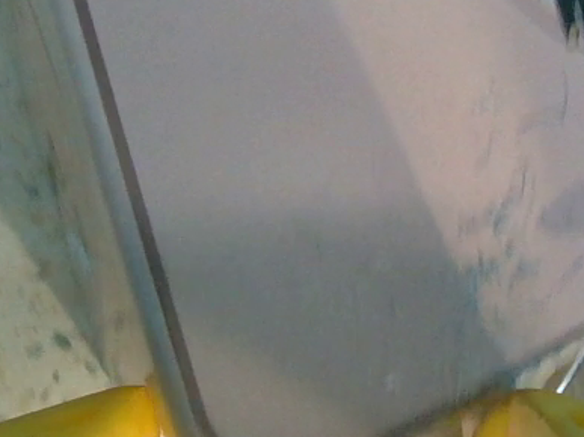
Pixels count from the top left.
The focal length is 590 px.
Prompt: Which is at a greater distance from the camera, point (462, 171) or point (68, 235)?
Response: point (68, 235)

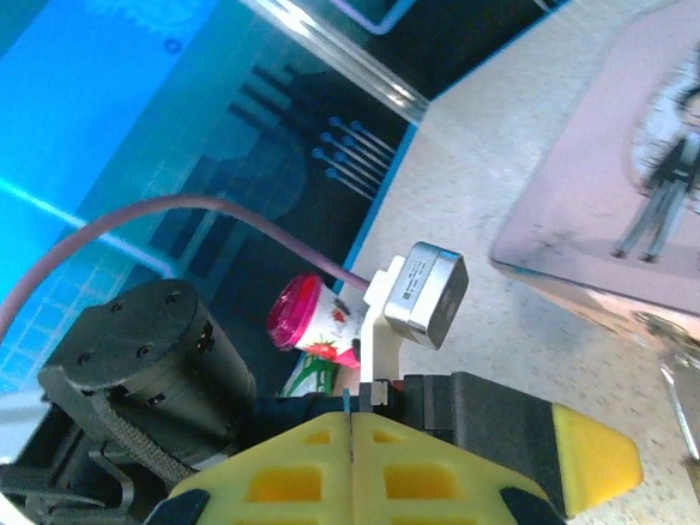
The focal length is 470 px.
Prompt: Which is at a greater distance from the camera, point (317, 86) or point (674, 203)?
Response: point (317, 86)

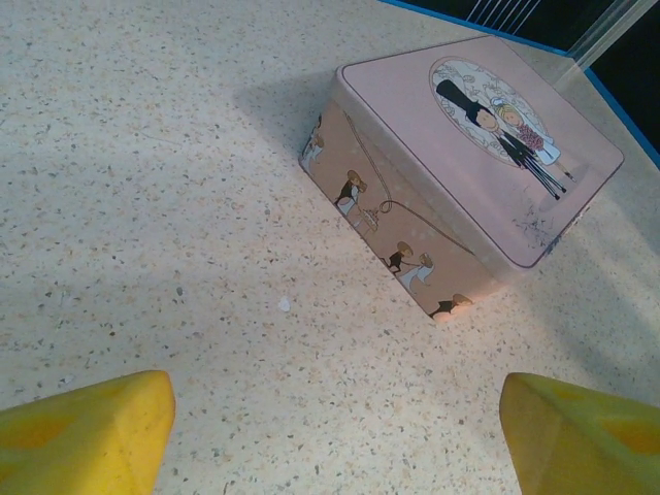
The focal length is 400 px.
Prompt: Which is at a greater distance from the camera, point (314, 22) or point (580, 310)?
Response: point (314, 22)

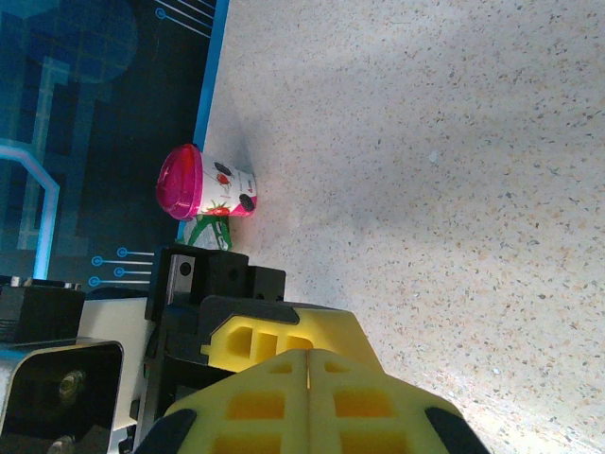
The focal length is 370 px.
Prompt: Which is at a greater distance from the camera, point (566, 113) or point (324, 396)?
Response: point (566, 113)

